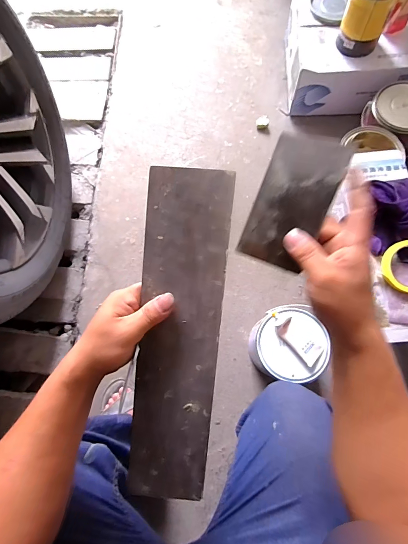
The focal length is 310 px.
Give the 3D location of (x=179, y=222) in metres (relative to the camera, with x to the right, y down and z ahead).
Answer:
(-0.026, -0.051, 0.319)

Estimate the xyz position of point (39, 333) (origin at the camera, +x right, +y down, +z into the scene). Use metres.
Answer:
(-0.470, 0.174, 0.875)

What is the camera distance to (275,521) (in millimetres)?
420

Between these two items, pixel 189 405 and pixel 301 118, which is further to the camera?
pixel 301 118

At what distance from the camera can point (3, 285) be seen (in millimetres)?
644

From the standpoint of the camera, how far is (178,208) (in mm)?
317

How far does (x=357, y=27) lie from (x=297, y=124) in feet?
0.880

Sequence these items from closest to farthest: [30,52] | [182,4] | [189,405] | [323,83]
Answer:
1. [189,405]
2. [30,52]
3. [323,83]
4. [182,4]

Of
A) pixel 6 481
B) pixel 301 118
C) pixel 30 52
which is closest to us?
pixel 6 481

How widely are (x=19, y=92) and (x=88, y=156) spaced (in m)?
0.279

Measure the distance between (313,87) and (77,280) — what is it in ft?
2.919

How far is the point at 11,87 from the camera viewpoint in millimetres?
738

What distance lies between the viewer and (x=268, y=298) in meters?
0.830

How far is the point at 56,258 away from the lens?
2.774 ft

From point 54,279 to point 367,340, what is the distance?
0.889 metres

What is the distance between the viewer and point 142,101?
1.052 m

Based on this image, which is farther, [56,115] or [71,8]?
[71,8]

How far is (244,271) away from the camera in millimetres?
843

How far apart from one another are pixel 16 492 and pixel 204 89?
44.95 inches

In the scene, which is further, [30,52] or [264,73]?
[264,73]

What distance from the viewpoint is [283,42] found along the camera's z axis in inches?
42.33

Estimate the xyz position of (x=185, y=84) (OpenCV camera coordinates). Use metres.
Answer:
(-0.064, -0.649, 1.062)

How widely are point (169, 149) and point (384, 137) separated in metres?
0.600
